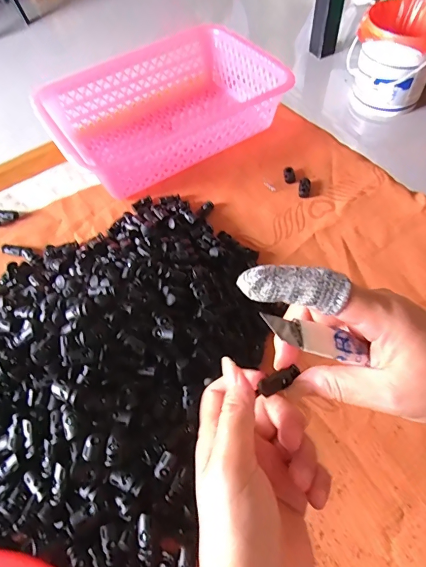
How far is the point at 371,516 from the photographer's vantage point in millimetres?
295

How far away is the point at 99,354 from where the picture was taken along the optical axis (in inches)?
12.34

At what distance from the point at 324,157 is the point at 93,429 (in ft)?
1.41

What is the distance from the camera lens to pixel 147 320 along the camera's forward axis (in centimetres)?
34.6

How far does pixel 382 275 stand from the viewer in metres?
0.41

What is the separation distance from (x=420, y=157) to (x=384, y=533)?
1550 millimetres

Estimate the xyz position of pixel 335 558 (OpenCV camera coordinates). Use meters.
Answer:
(0.090, 0.203, 0.281)

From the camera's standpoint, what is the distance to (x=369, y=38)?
3.876 ft

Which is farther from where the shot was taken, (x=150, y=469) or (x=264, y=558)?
(x=150, y=469)

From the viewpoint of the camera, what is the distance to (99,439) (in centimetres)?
28.8

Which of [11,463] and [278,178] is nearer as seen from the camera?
[11,463]

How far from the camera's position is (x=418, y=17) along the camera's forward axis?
126.8 centimetres

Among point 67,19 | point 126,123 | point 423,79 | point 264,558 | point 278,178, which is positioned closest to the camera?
point 264,558

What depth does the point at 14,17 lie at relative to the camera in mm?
1834

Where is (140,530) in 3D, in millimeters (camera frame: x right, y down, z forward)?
(-53, 179, 276)

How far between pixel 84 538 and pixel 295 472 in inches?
6.87

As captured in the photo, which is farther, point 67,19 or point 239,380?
point 67,19

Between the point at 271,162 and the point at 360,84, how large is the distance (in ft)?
3.43

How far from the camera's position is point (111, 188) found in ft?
1.51

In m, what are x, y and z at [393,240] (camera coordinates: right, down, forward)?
(0.205, -0.049, 0.434)

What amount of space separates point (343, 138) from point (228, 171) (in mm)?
1227

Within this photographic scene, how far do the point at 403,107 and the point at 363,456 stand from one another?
4.395 feet

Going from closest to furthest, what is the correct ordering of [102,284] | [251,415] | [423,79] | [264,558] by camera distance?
1. [264,558]
2. [251,415]
3. [102,284]
4. [423,79]
